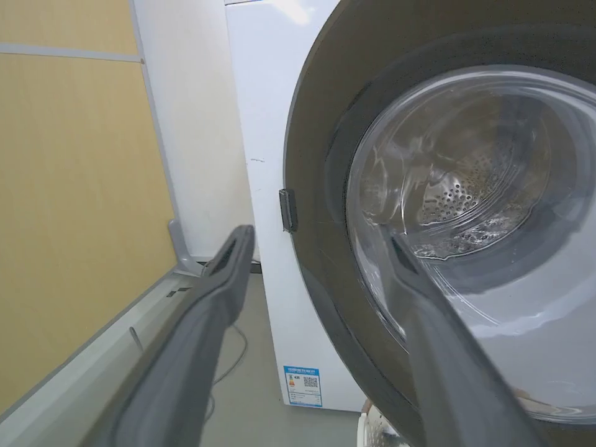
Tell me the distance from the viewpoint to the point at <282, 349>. The z-distance from the camera to the point at <282, 349> is 57.6 cm.
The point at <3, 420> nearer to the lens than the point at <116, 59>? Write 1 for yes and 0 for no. 1
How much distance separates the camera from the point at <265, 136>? The range from the camera to the point at <265, 136> is 41.6 cm.
